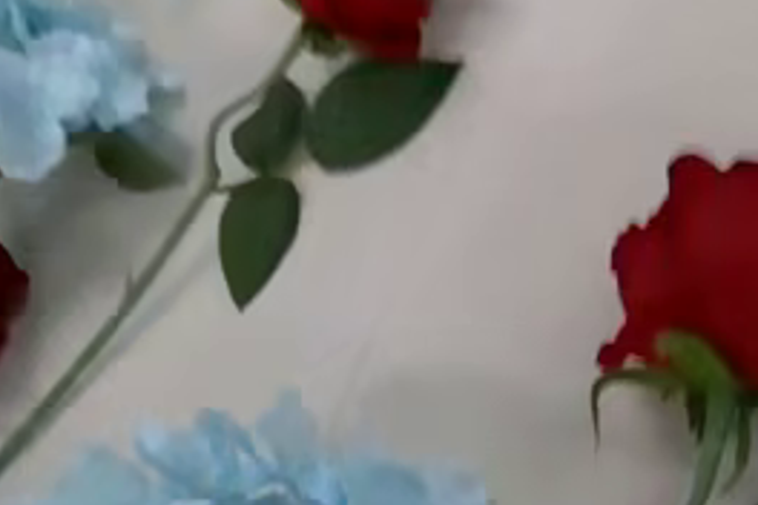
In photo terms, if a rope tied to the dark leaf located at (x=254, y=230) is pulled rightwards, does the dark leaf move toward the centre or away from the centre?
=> Toward the centre
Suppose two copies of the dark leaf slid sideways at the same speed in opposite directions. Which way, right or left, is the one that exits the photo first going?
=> Left
